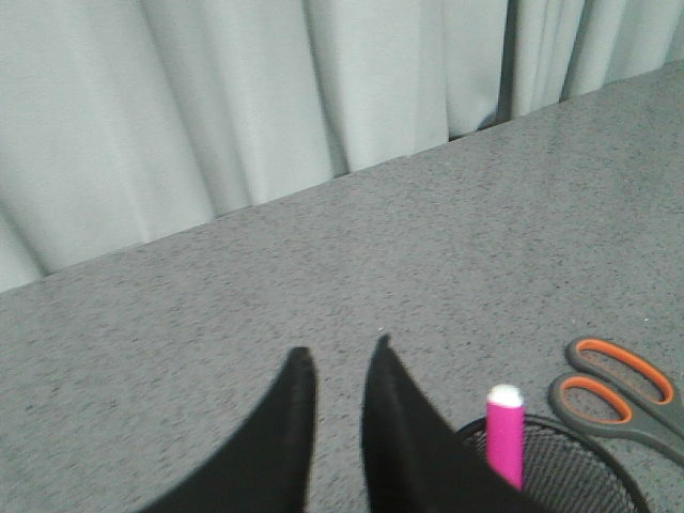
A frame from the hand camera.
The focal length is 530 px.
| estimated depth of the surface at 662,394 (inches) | 14.2 |
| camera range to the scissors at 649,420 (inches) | 13.3 |
